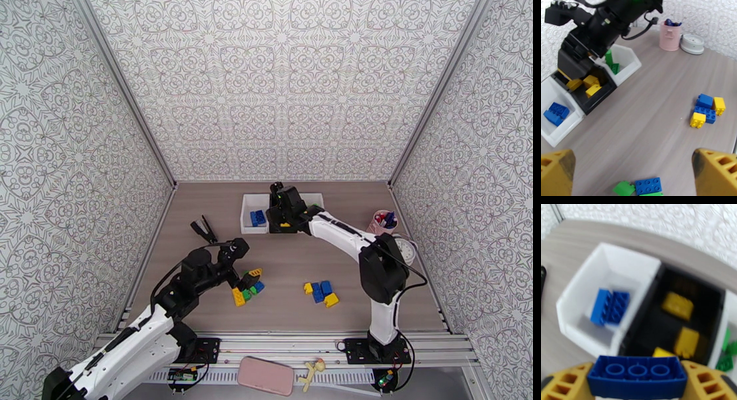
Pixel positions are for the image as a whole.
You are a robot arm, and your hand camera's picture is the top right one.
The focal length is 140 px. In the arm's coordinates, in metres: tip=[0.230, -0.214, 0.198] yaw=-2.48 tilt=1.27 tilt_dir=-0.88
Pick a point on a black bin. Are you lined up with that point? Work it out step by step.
Black bin: at (597, 101)
Going straight down, the gripper lands at: (638, 183)
Offset right in the picture ≈ -0.099 m
Offset up in the picture ≈ 0.198 m
Picture right, in the arm's axes = (cos(yaw), sin(yaw)) = (cos(-2.48), sin(-2.48)) = (-0.789, -0.614)
Picture up, in the arm's axes = (-sin(yaw), cos(yaw)) = (0.614, -0.789)
Move = offset right × picture right + offset up × picture up = -0.099 × (-0.789, -0.614) + 0.198 × (0.614, -0.789) = (0.200, -0.095) m
New position = tip + move = (0.230, -0.214) + (0.200, -0.095) = (0.430, -0.309) m
Length of the move = √(0.200² + (-0.095)²) = 0.221 m
Lined up (within 0.02 m)? 0.221 ≥ 0.02, so no
